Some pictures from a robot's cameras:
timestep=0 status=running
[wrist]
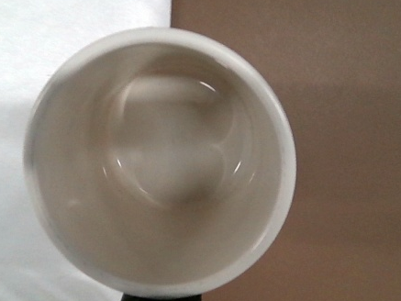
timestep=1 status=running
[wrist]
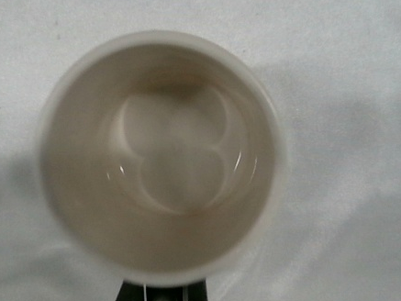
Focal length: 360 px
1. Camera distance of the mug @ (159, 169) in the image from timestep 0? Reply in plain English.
The mug @ (159, 169) in the image from timestep 0 has a depth from the camera of 20.1 cm.
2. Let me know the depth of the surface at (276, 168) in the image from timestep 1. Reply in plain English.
The surface at (276, 168) in the image from timestep 1 has a depth from the camera of 21.4 cm.
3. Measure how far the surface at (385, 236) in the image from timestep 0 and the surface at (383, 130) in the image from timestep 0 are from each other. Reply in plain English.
Going straight from the surface at (385, 236) in the image from timestep 0 to the surface at (383, 130) in the image from timestep 0 covers 8.6 cm.
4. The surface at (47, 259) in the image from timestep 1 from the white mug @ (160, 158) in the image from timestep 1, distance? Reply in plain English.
The straight-line distance between the surface at (47, 259) in the image from timestep 1 and the white mug @ (160, 158) in the image from timestep 1 is 10.5 cm.
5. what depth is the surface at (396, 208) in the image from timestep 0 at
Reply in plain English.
The range from the camera to the surface at (396, 208) in the image from timestep 0 is 28.5 cm.
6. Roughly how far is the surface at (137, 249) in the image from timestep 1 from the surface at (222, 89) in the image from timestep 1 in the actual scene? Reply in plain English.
The estimated distance from the surface at (222, 89) in the image from timestep 1 to the surface at (137, 249) in the image from timestep 1 is 9.8 cm.
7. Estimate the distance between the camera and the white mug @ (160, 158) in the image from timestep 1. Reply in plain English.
The distance from the camera to the white mug @ (160, 158) in the image from timestep 1 is 20.6 cm.
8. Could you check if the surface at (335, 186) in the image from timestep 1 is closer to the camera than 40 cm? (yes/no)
Yes.
